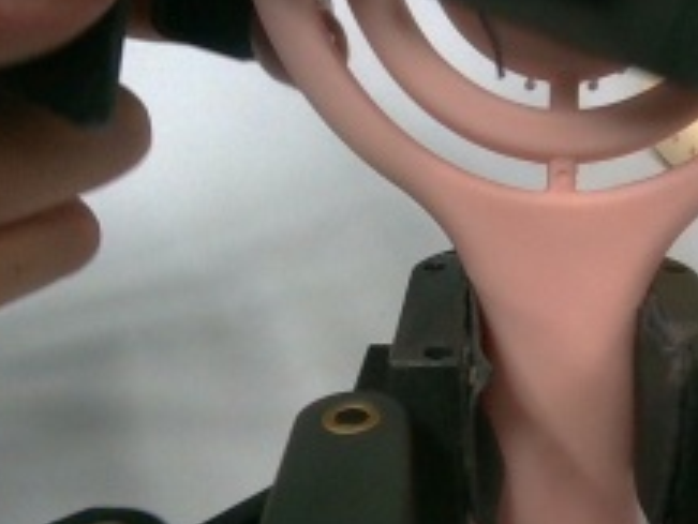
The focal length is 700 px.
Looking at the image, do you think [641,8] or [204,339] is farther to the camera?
[204,339]

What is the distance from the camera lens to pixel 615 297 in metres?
0.081

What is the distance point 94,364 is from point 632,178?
207 mm

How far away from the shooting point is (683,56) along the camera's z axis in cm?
7.3

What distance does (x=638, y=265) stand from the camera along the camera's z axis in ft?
0.264

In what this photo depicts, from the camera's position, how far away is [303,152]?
1.006 ft

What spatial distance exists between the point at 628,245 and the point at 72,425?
0.659 ft

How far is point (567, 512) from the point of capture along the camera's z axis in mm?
86

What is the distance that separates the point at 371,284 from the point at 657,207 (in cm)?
17.7

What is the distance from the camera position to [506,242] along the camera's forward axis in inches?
3.27

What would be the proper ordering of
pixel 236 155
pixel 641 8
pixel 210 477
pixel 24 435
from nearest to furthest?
1. pixel 641 8
2. pixel 210 477
3. pixel 24 435
4. pixel 236 155

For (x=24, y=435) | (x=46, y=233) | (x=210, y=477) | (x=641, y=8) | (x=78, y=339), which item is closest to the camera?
(x=641, y=8)

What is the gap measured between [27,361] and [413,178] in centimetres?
20.8

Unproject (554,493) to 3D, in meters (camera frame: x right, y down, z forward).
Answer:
(0.026, 0.030, 0.086)

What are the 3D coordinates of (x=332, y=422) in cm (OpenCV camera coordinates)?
(-0.1, 1.6, 7.3)

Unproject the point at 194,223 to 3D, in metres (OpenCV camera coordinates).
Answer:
(-0.058, -0.015, 0.288)

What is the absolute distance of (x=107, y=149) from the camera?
126 mm

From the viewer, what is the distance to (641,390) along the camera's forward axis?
8.1 centimetres

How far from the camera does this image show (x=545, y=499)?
0.283 ft

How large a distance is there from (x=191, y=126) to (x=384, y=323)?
5.73 inches

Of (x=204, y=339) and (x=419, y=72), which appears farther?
(x=204, y=339)

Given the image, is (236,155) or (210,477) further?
(236,155)

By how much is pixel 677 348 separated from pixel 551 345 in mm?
16
